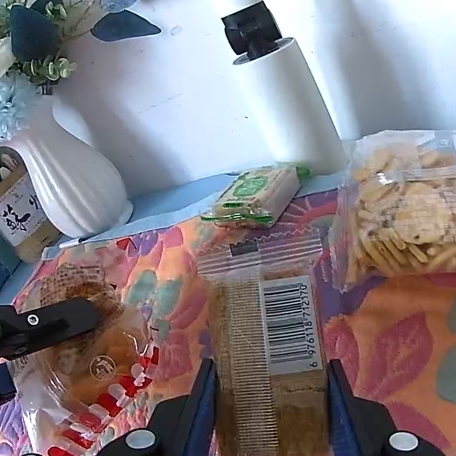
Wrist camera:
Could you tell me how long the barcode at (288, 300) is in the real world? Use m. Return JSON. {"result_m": 0.029}
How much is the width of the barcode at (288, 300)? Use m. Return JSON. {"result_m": 0.016}
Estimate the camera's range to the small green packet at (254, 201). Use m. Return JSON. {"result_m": 0.224}
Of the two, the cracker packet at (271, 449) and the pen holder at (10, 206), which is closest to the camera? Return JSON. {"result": "cracker packet"}
